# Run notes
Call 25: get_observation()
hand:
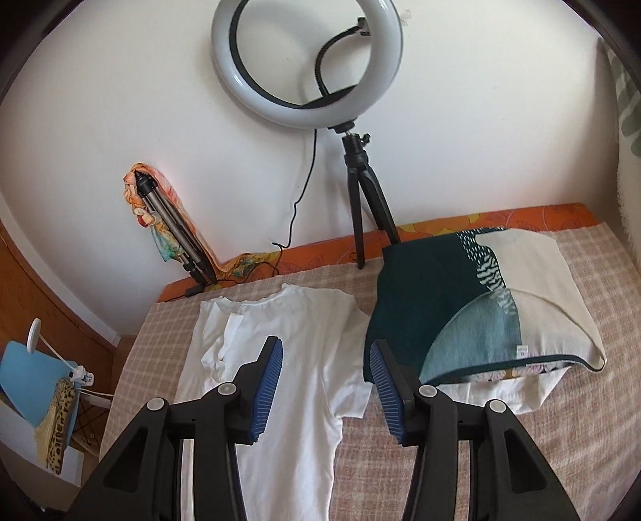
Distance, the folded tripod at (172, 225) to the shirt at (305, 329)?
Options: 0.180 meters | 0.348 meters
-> 0.348 meters
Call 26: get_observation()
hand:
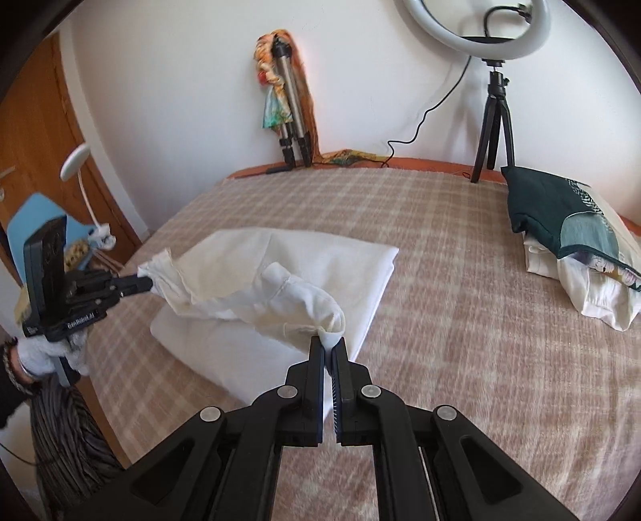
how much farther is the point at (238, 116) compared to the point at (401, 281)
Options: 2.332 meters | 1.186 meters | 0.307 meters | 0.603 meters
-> 0.307 meters
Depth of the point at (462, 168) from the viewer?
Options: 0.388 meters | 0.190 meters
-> 0.388 meters
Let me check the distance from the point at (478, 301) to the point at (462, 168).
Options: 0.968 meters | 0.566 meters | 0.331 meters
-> 0.331 meters
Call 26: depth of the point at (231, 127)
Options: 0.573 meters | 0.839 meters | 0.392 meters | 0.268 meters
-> 0.573 meters
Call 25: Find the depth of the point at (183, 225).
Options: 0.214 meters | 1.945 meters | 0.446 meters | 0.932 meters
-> 0.446 meters
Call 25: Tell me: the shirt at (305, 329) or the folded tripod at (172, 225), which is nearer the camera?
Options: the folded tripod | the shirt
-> the shirt
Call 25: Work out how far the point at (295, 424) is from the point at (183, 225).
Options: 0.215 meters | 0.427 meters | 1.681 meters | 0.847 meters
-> 0.427 meters
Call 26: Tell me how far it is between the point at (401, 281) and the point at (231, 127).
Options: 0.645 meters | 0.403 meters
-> 0.645 meters
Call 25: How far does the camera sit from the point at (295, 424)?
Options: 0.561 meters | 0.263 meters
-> 0.263 meters
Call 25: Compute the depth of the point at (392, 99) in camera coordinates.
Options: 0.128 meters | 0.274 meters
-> 0.274 meters
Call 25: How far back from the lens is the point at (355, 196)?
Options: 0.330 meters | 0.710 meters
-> 0.330 meters
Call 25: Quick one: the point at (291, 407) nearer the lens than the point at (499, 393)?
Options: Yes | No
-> No
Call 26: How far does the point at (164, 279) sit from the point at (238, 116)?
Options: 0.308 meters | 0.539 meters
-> 0.539 meters
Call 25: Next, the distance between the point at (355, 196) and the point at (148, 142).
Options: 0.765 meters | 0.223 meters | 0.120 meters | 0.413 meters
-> 0.413 meters
